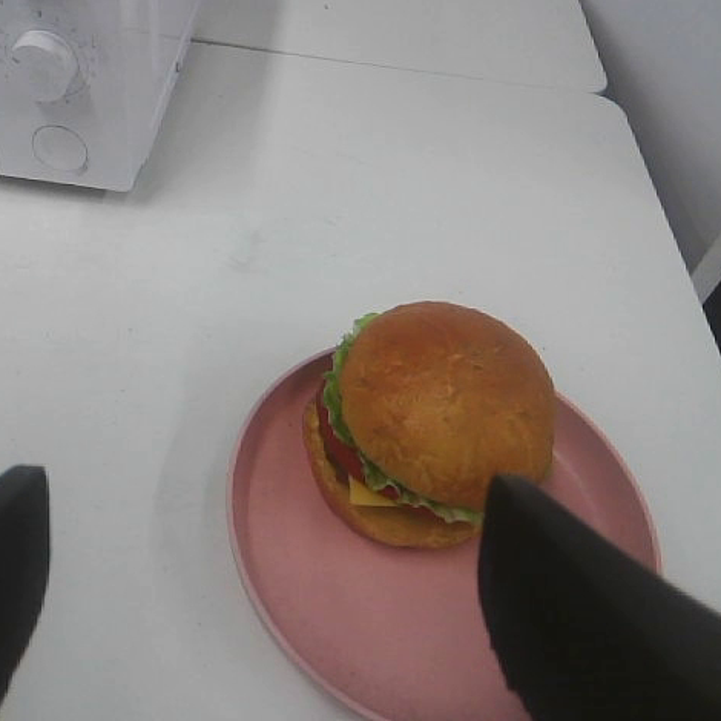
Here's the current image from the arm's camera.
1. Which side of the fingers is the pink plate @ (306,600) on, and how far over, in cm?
1.8cm to the right
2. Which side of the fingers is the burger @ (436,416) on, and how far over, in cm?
7.1cm to the right
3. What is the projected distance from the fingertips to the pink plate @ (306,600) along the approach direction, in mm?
177mm
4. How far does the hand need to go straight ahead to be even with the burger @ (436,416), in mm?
181mm
